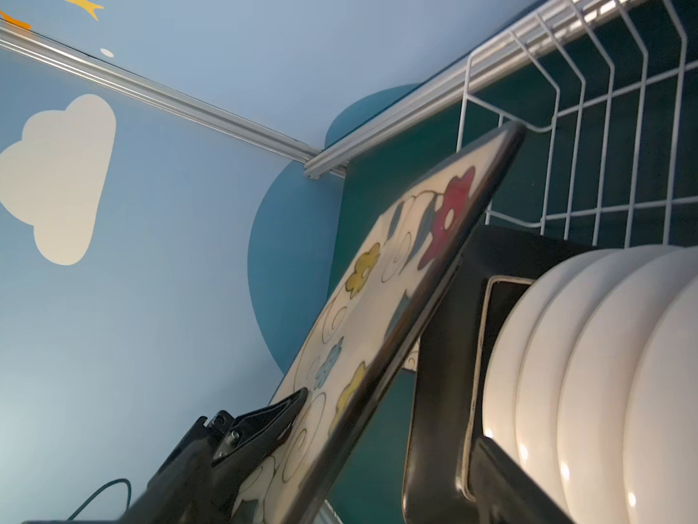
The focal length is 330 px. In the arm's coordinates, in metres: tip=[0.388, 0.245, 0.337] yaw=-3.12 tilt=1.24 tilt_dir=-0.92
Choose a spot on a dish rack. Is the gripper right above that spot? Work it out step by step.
Dish rack: at (660, 84)
Going straight down, the gripper lands at: (586, 447)
Gap right in the image ≈ 0.062 m
Gap up in the image ≈ 0.273 m
Image right, in the arm's axes = (cos(yaw), sin(yaw)) = (cos(-3.12), sin(-3.12)) = (-1.000, -0.022)
Image up, in the arm's axes = (-sin(yaw), cos(yaw)) = (0.022, -1.000)
Move = gap right × image right + gap up × image up = 0.062 × (-1.000, -0.022) + 0.273 × (0.022, -1.000) = (-0.056, -0.274) m
Target = tip + move = (0.388, 0.245) + (-0.056, -0.274) = (0.332, -0.029) m
Distance to move = √((-0.056)² + (-0.274)²) = 0.280 m
Lined up (within 0.02 m)? 0.280 ≥ 0.02, so no
